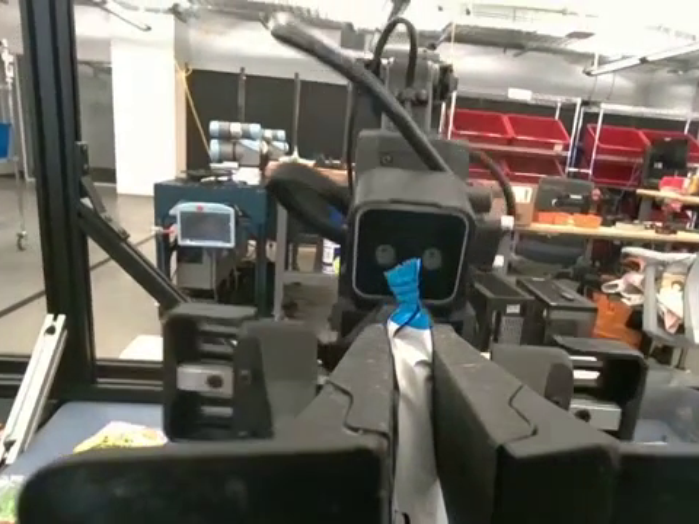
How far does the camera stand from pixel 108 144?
176.44 inches

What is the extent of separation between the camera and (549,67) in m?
4.55

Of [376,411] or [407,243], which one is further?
[407,243]

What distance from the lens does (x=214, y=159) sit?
8.640 feet

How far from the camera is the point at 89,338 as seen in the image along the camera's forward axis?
53.9cm

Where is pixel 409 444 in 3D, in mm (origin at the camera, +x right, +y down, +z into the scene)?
(12, 35, 89)

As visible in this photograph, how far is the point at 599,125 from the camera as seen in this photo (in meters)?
4.07

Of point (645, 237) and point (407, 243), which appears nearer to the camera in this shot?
point (407, 243)

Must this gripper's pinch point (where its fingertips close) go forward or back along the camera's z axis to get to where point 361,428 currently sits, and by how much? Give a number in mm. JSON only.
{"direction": "back", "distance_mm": 48}

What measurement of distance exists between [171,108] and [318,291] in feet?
8.06

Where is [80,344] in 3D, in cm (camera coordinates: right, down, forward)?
(-29.9, 9.2, 53.1)

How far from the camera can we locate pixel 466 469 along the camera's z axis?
76mm

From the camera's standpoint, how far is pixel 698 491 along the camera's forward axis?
0.03m

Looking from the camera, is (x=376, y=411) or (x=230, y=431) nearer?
(x=376, y=411)

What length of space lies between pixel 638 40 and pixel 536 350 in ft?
17.88

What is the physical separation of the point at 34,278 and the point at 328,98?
8.251 feet

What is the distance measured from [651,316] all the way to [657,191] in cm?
186.5

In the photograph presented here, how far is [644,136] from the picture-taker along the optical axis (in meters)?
4.05

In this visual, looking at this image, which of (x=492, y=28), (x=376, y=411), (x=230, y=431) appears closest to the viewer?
(x=376, y=411)

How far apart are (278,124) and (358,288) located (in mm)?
4012

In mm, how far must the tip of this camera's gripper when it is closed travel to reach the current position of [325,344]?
73

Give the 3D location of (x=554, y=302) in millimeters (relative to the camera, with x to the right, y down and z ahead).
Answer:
(930, 182, 2095)

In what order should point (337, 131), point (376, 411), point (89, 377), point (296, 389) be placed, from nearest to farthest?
point (376, 411) → point (296, 389) → point (89, 377) → point (337, 131)

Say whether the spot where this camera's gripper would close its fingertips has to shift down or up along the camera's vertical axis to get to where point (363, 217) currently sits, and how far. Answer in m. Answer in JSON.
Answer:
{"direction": "up", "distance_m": 0.036}

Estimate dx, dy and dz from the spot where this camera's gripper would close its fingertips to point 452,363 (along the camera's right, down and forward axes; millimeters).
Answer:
(4, -1, -24)

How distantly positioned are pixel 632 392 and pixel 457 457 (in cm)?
12.6

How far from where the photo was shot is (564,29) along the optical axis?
4391 mm
